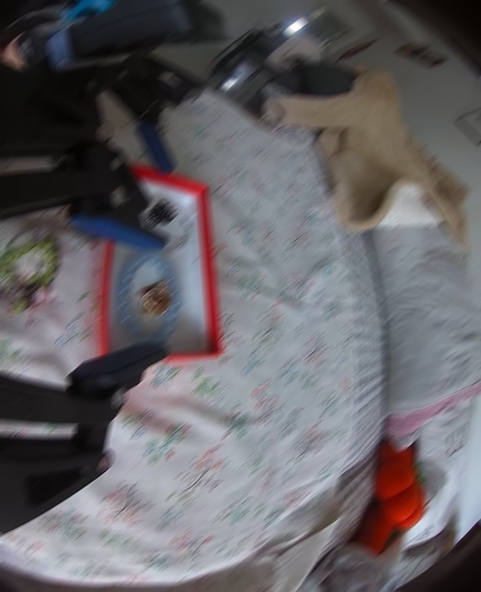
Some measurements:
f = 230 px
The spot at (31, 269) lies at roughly 0.151 m from the camera.
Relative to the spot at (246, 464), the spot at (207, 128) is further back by 0.131 m.
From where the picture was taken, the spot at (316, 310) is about 0.378 m away.
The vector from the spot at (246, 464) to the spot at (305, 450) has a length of 0.131 m.
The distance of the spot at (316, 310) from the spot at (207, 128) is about 0.395 m.
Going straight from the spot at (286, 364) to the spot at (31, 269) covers 0.336 m.
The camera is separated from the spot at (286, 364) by 0.315 m.
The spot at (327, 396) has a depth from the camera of 0.323 m.
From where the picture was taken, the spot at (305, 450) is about 0.283 m away.
